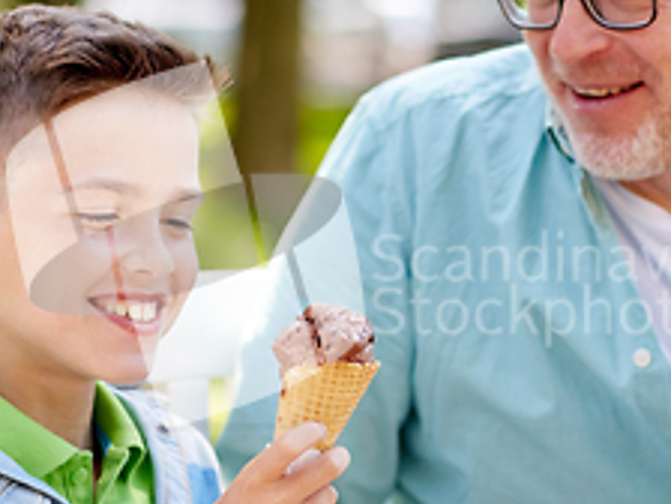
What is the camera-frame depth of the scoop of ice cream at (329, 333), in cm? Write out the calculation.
Edge pixels: (271, 347), (374, 335)
True size parallel to the image plane ≈ 10.3 cm
Size in the image = √((374 - 271)² + (347 - 335)²) = 104 px
Focal length ≈ 1440 px
Distance from the camera = focal length · true size / size in the image = 1440 · 10.3 / 104 = 142.6 cm
